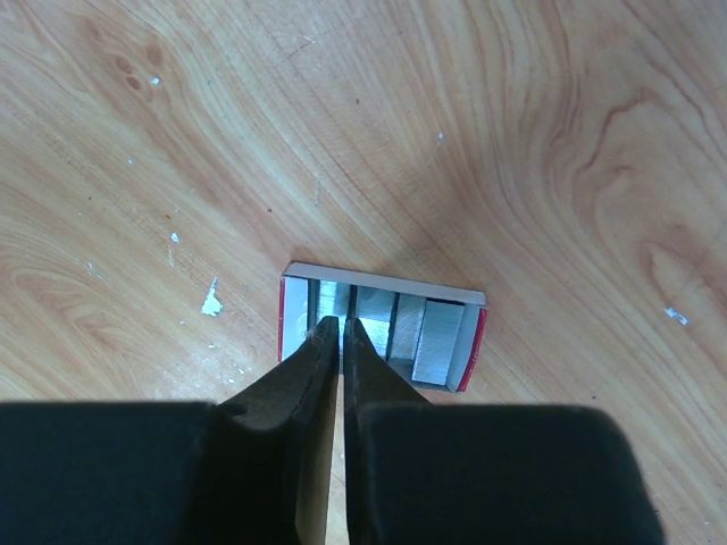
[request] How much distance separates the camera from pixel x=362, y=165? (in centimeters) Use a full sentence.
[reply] From the lens, pixel x=362, y=165 is about 13.3cm away.
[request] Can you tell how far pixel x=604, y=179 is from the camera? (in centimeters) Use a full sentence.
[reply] Along the camera's viewing axis, pixel x=604, y=179 is 12.5cm out.
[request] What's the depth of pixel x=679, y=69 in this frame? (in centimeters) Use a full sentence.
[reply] Relative to the camera, pixel x=679, y=69 sits at a depth of 11.0cm.
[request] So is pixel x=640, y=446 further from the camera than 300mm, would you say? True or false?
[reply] false
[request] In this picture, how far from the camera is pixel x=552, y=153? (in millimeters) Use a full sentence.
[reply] In camera coordinates, pixel x=552, y=153 has a depth of 124mm.
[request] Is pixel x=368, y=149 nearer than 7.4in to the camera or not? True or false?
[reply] true
